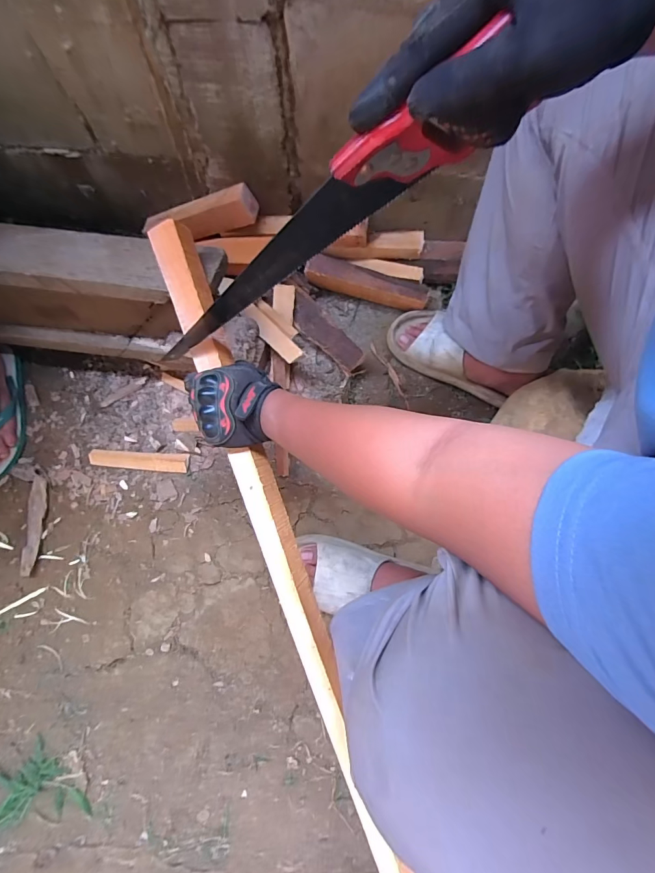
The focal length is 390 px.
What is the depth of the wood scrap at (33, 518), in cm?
68.5
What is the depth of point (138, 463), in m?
0.712
